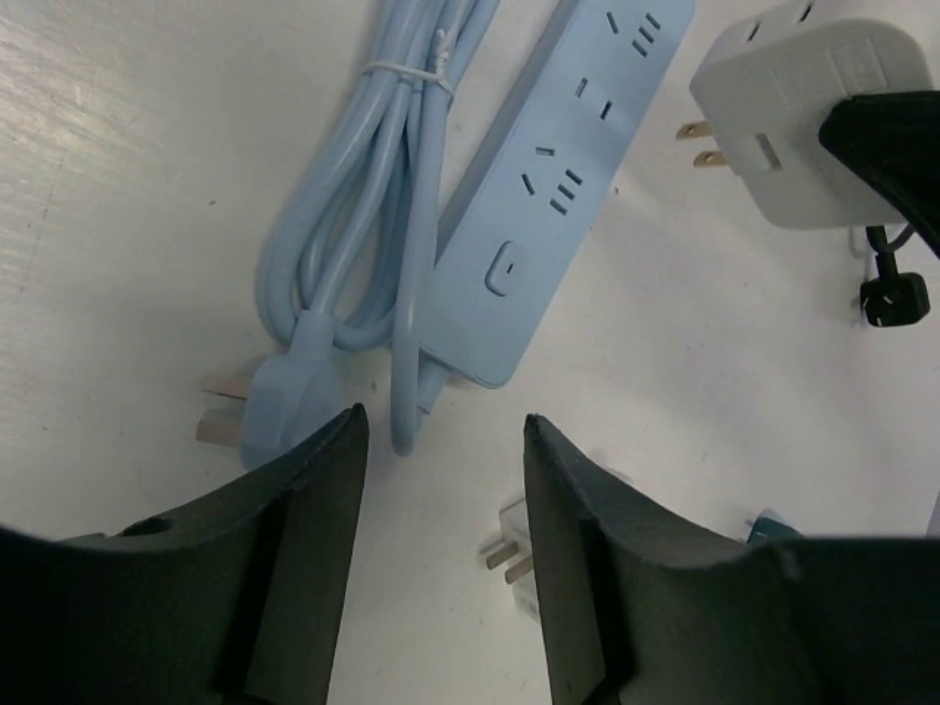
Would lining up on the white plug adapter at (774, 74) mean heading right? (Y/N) Y.
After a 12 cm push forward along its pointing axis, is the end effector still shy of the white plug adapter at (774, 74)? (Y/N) N.
